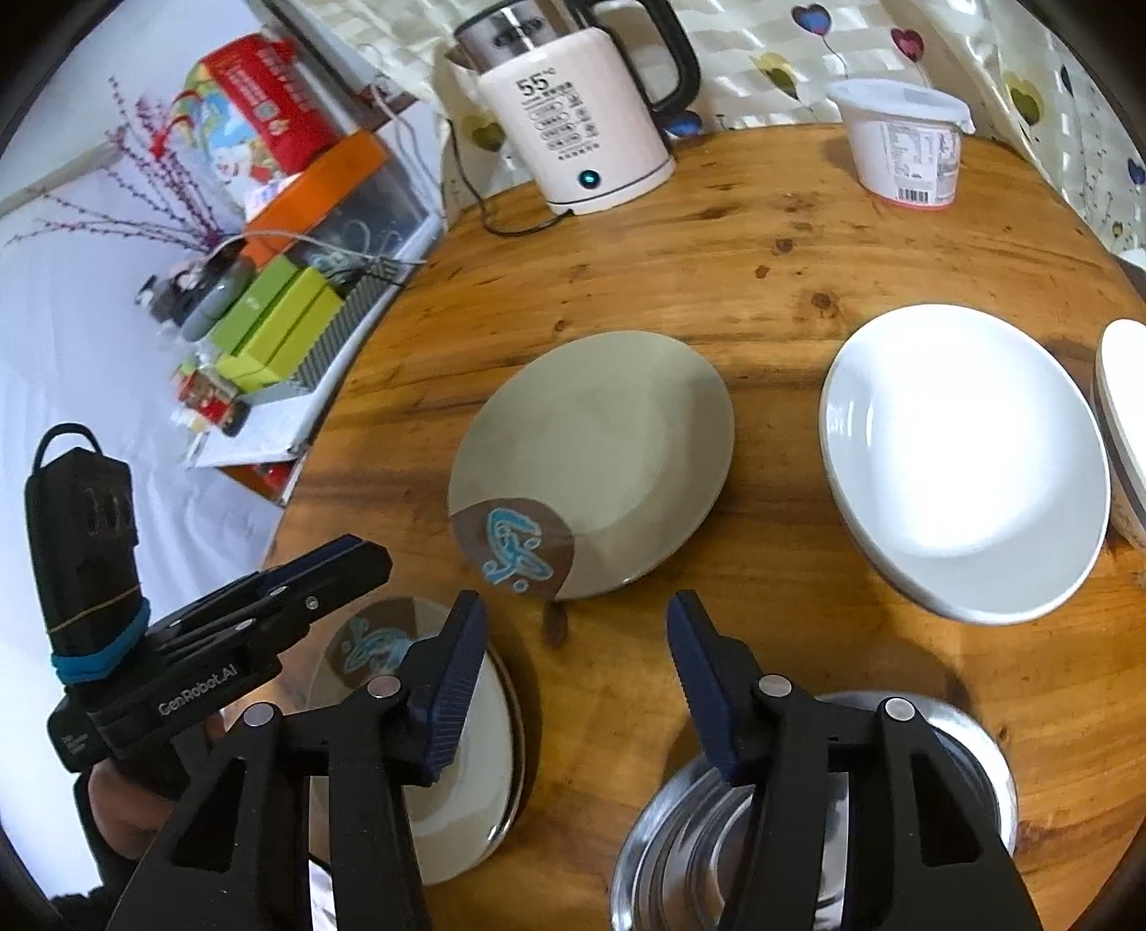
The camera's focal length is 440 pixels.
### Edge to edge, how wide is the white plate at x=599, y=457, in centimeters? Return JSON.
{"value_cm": 14.5}

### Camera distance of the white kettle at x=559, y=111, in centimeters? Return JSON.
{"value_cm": 27.4}

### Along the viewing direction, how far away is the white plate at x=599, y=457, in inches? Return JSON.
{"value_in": 8.3}

